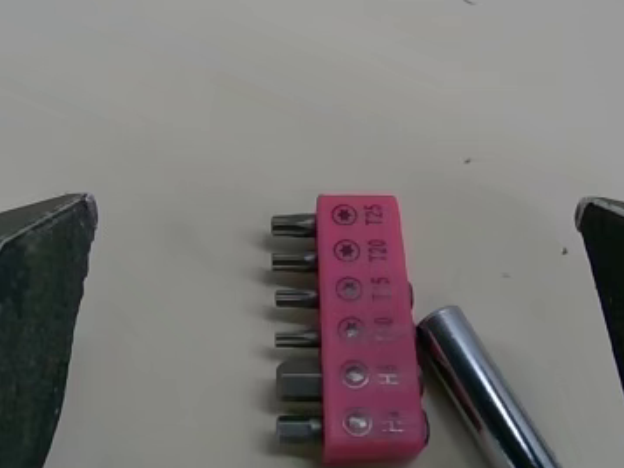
### Camera-to-spot at pixel 422,414 range? Use centimeters. Reply in plain English.
10.6 cm, roughly.

### Give the depth of the spot at pixel 434,299 relative to the camera. Use centimeters. Reply in plain English.
Somewhere near 12.0 cm.

### What distance separates the spot at pixel 256,416 from the camera? Use centimeters. Reply in plain English.
Maybe 11.1 cm.

### Tell me how far into the scene the spot at pixel 277,292 sits, measured from the camera. Use centimeters. Reply in plain English.
The depth is 12.2 cm.

### Say the depth of the spot at pixel 299,304. Use centimeters. Reply in plain English.
12.2 cm from the camera.

